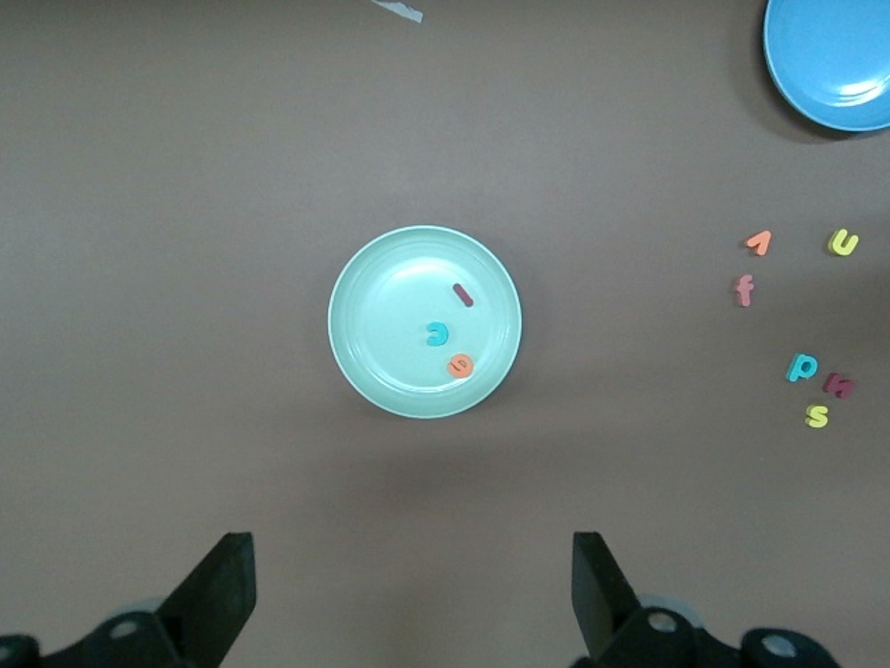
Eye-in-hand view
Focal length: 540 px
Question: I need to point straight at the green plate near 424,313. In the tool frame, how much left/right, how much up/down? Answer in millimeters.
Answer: 16 mm left and 54 mm up

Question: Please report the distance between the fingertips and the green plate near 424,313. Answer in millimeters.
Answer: 413 mm

